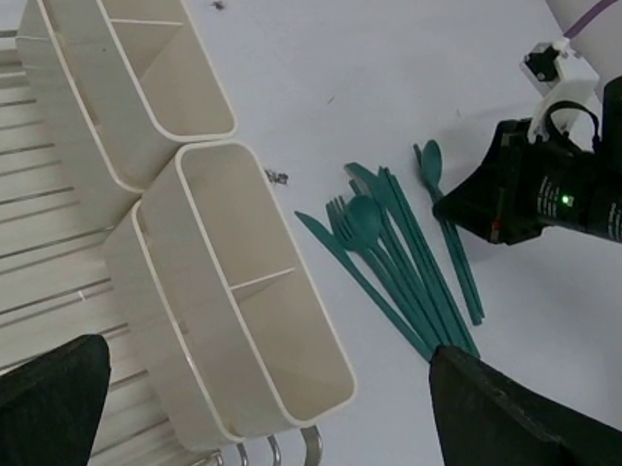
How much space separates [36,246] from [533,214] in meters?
0.371

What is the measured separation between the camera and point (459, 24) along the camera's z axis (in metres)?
0.727

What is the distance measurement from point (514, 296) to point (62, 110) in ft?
1.511

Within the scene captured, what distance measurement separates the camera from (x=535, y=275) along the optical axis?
63.0 cm

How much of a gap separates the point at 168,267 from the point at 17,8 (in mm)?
292

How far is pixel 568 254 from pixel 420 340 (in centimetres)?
25.7

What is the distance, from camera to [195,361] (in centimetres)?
26.7

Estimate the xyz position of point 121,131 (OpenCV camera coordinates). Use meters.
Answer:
(-0.086, -0.045, 0.270)

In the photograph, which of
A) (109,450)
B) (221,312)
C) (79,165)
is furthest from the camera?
(109,450)

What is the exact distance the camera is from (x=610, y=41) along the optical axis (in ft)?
2.680

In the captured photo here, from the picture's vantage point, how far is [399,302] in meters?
0.518

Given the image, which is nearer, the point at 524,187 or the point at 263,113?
the point at 524,187

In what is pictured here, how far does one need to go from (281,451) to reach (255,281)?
21.0 centimetres

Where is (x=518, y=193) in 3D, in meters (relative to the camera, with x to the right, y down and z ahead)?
(0.166, -0.031, 0.484)

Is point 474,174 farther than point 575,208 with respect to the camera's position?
Yes

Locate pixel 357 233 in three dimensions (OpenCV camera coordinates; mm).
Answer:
(39, 1, 517)

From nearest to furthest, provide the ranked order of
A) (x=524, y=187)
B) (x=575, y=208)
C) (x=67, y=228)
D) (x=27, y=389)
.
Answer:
(x=27, y=389) < (x=67, y=228) < (x=575, y=208) < (x=524, y=187)

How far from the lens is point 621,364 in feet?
2.128

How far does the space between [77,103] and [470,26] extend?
1.870 ft

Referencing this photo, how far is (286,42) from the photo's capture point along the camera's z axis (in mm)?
569

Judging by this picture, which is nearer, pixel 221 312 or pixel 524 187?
pixel 221 312

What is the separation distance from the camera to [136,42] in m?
0.285

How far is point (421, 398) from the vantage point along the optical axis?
0.494 metres
